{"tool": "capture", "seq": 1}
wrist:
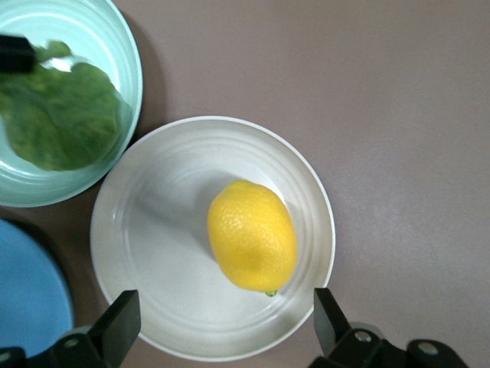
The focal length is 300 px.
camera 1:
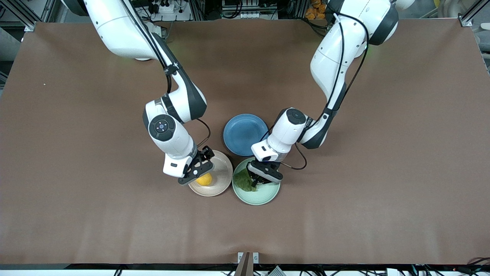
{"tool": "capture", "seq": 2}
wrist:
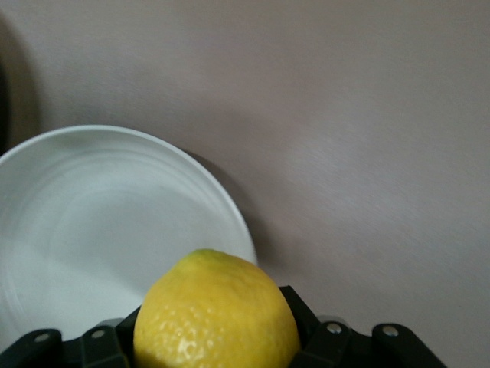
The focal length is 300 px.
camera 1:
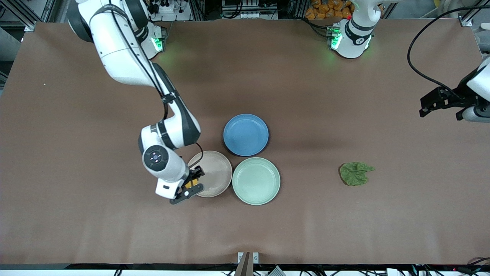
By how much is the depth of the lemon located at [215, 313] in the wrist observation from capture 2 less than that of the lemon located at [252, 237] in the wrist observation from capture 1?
4.0 inches
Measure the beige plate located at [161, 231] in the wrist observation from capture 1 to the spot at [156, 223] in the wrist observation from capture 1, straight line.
around 0.3 inches
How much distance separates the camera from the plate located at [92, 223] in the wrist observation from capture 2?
around 7.9 inches
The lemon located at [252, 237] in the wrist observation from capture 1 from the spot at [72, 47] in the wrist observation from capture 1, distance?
around 9.0 inches
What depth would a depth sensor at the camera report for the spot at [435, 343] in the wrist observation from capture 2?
around 8.1 inches
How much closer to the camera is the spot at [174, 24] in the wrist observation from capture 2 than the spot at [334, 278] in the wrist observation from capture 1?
2.7 inches
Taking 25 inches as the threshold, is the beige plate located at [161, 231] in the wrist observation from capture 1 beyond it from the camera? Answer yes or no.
no
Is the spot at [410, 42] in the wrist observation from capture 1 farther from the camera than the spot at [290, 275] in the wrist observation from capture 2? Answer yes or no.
yes
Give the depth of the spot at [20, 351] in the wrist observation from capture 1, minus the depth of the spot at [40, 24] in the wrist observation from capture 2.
-3.7 inches
